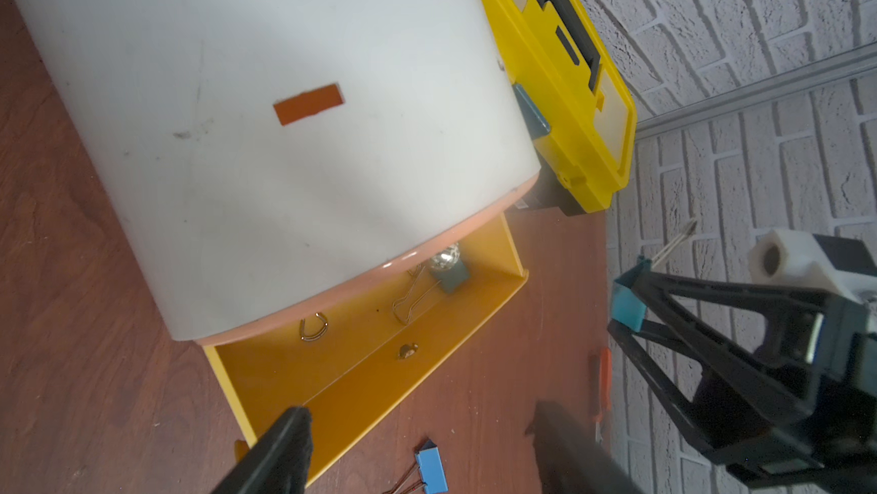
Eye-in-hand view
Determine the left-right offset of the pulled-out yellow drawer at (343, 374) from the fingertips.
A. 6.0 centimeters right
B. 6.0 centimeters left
B
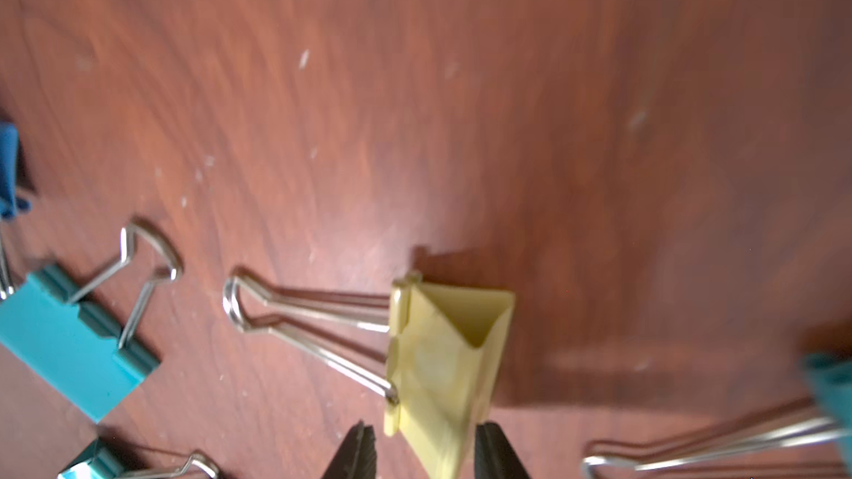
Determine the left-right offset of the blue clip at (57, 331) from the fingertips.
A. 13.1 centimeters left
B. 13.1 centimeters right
A
